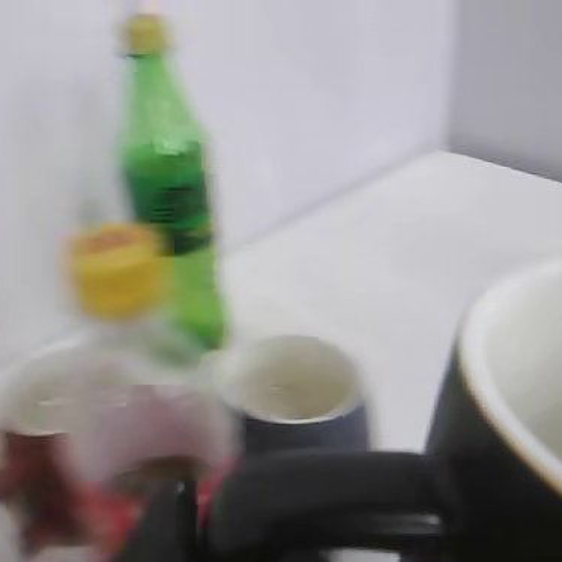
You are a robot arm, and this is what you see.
**Question:** What's the depth of the handle seen at (299,499) in this frame?
**Answer:** 0.080 metres

**Question:** What would a ruler say the handle seen at (299,499) is, lengthwise?
**Answer:** 0.026 metres

